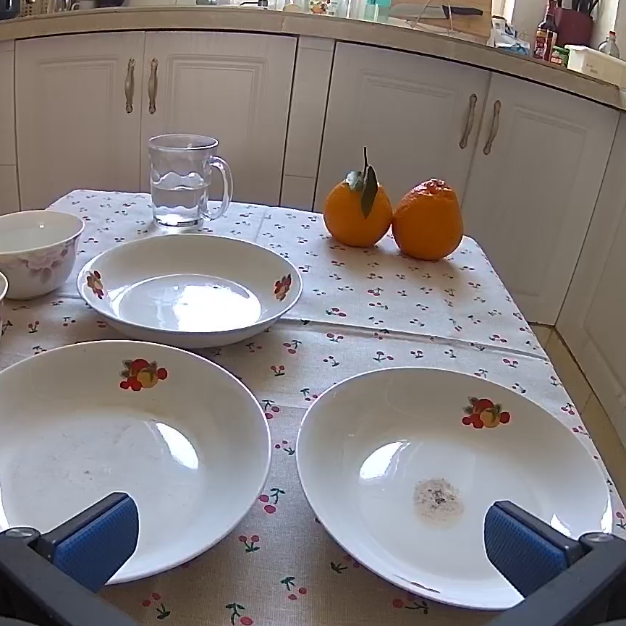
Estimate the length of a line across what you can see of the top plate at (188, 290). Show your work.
True size ≈ 17.4 cm
Edge pixels: (79, 290), (300, 290)
Apparent size = 300 - 79 = 221 px
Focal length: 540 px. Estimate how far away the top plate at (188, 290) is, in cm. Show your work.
Depth = focal length × true size / apparent size = 540 × 17.4 / 221 = 42.5 cm
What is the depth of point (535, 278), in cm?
139.9
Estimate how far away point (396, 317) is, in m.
0.472
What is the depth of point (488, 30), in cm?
134.1
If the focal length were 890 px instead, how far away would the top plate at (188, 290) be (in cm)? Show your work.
Depth = focal length × true size / apparent size = 890 × 17.4 / 221 = 70.1 cm
